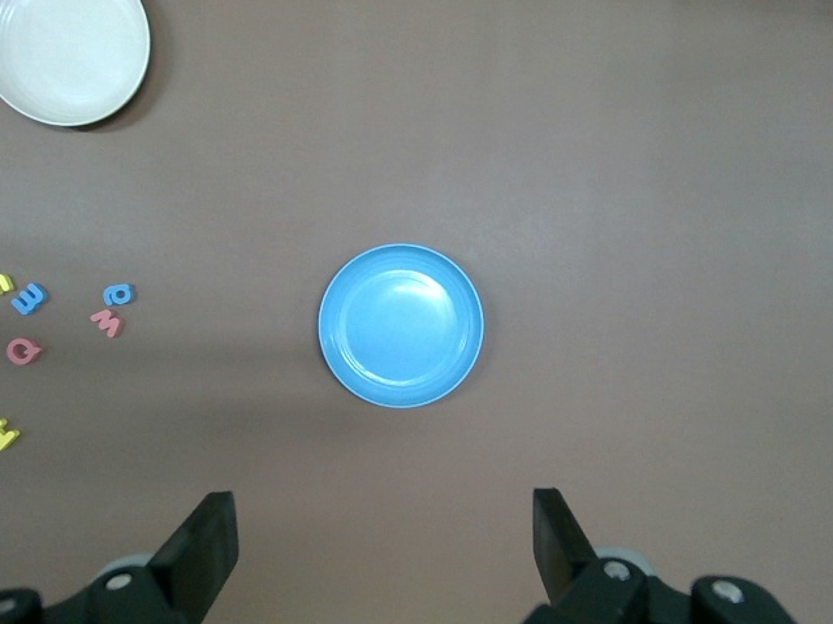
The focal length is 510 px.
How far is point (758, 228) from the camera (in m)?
0.622
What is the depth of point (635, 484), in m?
0.638
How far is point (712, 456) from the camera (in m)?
0.638
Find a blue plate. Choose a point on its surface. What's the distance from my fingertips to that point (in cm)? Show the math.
Where the fingertips would meet: at (386, 497), depth ≈ 16.4 cm
Blue plate: at (401, 324), depth ≈ 62.0 cm
Ahead = object depth - fingertip depth = 62.0 - 16.4 = 45.6 cm
Right of the fingertips ≈ -1.1 cm
Down from the fingertips ≈ -4.7 cm
Straight-line distance = sqrt(ahead^2 + right^2 + down^2) = sqrt(45.6^2 + (-1.1)^2 + (-4.7)^2) = 45.9 cm
